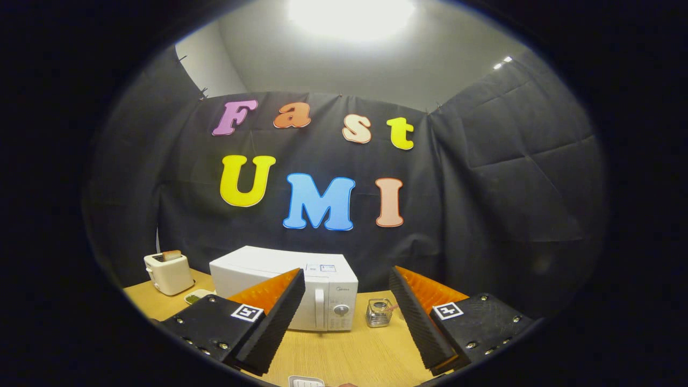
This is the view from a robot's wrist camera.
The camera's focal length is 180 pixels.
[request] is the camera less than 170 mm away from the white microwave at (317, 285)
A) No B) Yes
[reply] A) No
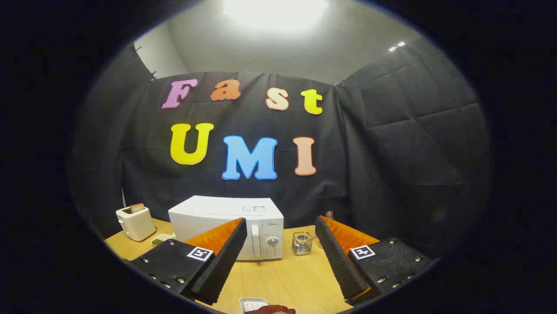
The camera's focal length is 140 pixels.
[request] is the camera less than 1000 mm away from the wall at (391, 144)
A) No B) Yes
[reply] B) Yes
